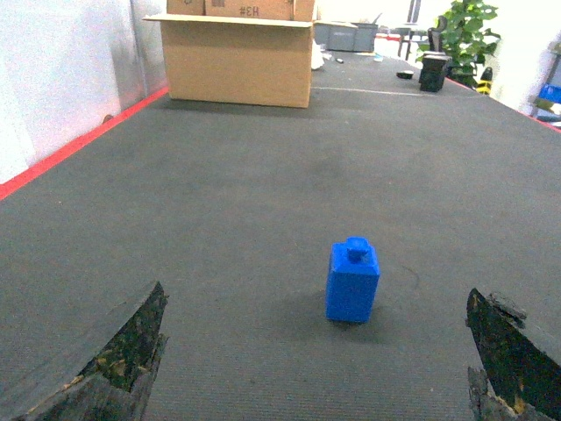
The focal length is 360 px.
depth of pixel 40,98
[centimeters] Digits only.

71.4

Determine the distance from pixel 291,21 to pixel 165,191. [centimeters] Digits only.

68.0

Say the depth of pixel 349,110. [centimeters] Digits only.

116.3

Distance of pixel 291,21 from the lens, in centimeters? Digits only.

100.1

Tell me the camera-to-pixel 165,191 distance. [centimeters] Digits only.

61.6

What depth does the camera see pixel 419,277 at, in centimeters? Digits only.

44.5

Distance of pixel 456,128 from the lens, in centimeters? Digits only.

105.9

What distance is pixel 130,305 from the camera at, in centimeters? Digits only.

8.7

